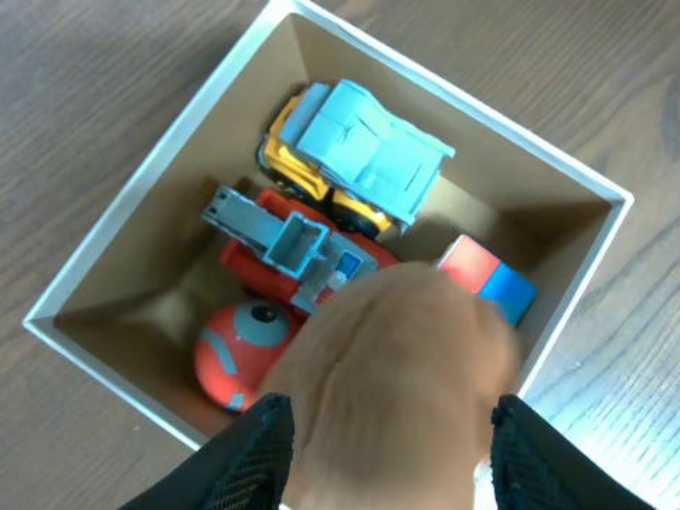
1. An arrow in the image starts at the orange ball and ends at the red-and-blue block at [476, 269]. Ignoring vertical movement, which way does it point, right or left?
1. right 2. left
1.
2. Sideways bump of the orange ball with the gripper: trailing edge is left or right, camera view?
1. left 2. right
2.
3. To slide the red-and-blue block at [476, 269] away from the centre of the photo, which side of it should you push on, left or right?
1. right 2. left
2.
